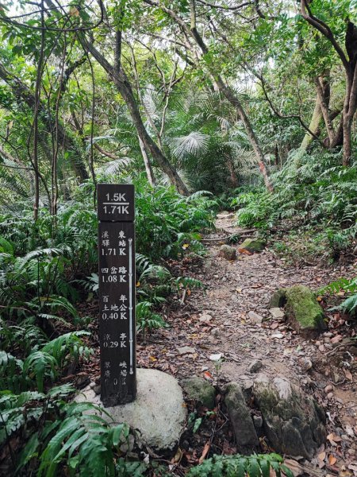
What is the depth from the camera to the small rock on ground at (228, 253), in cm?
544.9
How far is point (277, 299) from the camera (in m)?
3.783
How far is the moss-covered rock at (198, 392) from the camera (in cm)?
236.7
